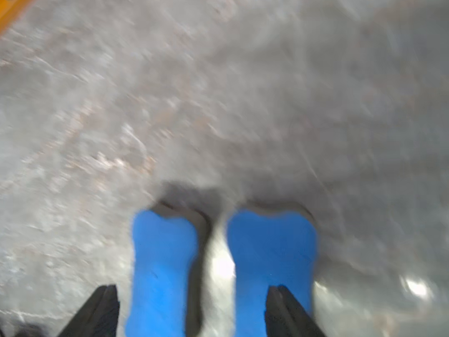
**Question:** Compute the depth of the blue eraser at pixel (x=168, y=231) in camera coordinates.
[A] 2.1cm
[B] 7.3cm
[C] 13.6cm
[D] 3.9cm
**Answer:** C

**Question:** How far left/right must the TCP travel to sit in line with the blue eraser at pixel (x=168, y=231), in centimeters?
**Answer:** 1.0cm left

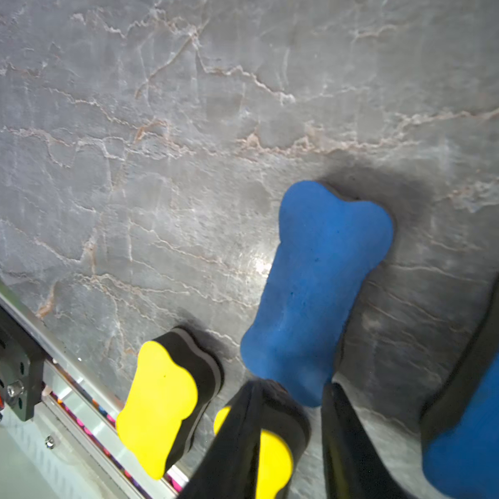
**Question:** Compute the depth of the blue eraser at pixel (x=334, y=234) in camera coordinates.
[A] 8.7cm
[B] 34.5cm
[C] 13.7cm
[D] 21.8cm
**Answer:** A

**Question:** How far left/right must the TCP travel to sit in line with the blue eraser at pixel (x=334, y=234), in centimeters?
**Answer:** 1.4cm right

